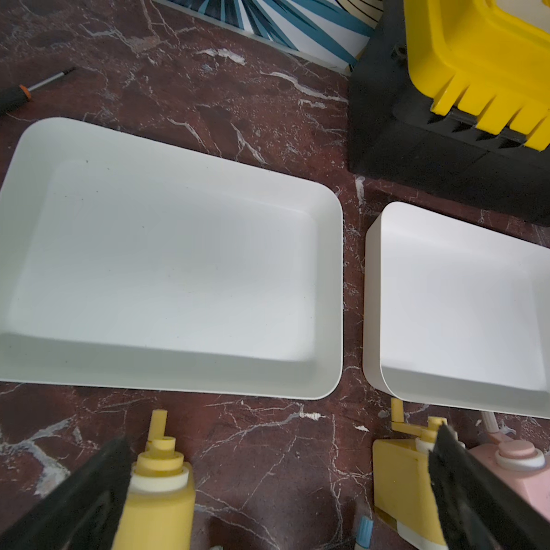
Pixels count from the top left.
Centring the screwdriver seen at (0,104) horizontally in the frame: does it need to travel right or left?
Right
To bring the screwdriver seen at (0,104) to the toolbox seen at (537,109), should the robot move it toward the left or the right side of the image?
Right
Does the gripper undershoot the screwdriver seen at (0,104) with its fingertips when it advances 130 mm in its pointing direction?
Yes
